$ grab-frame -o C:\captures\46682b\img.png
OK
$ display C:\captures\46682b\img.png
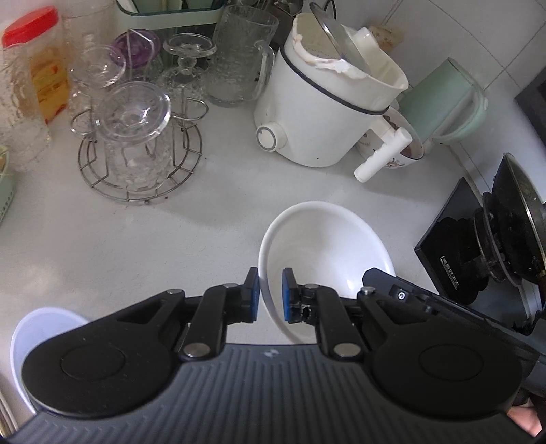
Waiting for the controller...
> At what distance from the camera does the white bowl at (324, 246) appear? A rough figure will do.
Approx. 21 cm
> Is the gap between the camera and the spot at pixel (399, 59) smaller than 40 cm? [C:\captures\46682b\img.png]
Nope
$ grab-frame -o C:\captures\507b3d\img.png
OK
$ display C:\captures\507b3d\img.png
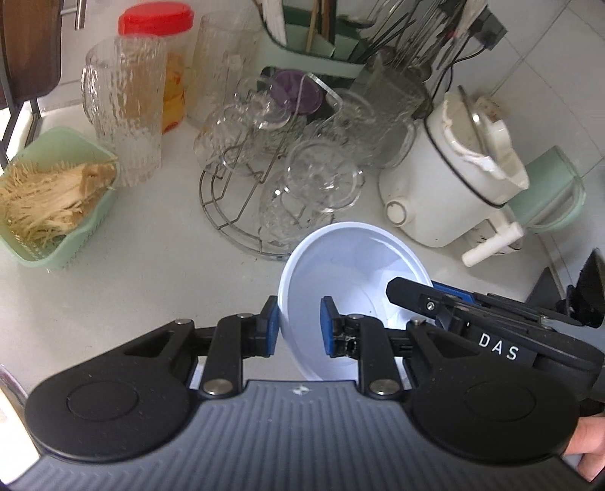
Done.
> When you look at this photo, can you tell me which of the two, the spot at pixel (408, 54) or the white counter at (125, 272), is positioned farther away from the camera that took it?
The spot at pixel (408, 54)
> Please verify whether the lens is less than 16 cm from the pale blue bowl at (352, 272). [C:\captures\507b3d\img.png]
Nope
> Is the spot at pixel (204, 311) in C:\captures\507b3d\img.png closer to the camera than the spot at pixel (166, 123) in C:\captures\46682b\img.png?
Nope
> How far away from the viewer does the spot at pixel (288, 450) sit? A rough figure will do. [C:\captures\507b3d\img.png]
Approx. 4 cm
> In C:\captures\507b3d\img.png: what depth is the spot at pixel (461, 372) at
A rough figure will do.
Approx. 6 cm
